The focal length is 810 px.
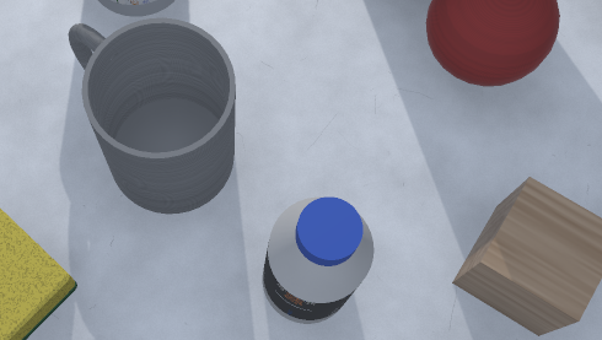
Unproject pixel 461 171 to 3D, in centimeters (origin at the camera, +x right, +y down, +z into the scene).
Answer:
(9.9, 0.1, 51.5)

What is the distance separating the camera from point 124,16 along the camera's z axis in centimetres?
53.2

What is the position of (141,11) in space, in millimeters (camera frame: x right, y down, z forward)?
(-105, -105, 527)

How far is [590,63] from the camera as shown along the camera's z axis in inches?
21.56

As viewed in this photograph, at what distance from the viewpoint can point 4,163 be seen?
491 millimetres

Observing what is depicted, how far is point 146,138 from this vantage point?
1.642ft

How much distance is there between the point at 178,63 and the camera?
463 mm

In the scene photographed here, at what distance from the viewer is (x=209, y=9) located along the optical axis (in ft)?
1.767

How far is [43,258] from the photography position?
1.461 ft

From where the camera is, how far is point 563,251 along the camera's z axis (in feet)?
1.454
